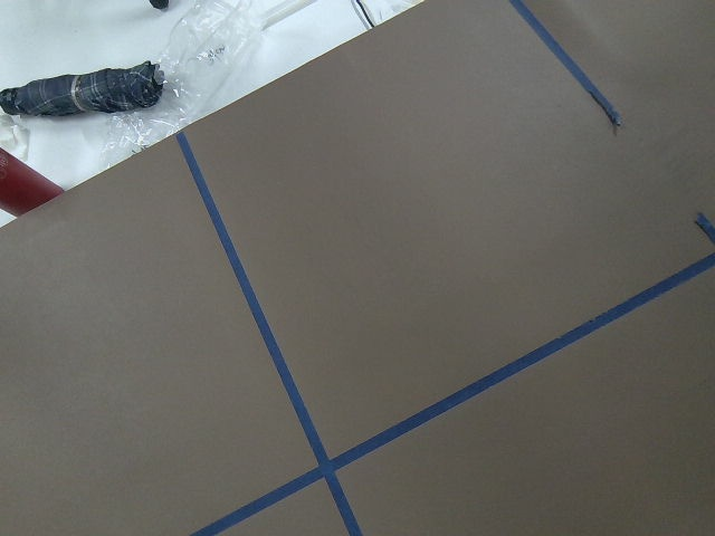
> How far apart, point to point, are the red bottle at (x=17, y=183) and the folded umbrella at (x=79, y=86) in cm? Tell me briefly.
Approximately 17.9 centimeters.
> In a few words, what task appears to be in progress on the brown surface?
Marking out areas with tape.
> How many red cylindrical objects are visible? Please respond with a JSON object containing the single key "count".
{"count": 1}
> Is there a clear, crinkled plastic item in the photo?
Yes, a clear, crinkled plastic item lies on the white surface near the top left.
